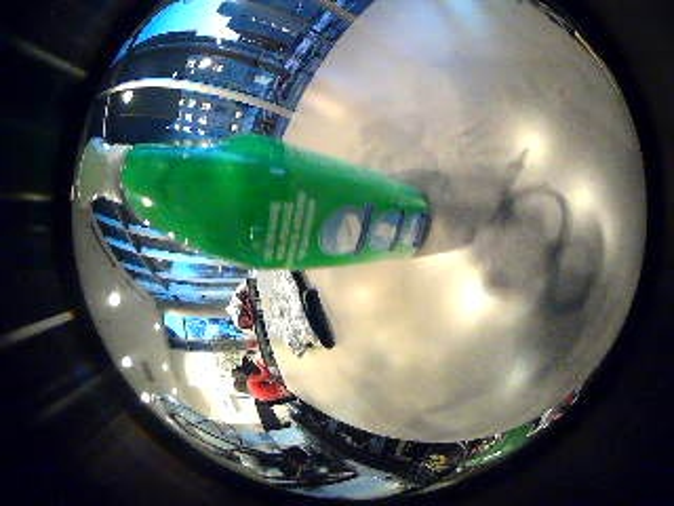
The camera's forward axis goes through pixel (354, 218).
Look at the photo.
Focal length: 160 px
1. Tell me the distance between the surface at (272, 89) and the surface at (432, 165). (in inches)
194.6 in
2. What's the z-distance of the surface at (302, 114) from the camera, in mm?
481 mm
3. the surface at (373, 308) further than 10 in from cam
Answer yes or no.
no
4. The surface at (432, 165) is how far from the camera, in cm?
13.7 cm
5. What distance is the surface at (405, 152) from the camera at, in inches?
6.3 in
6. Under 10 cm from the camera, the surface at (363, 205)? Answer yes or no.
yes
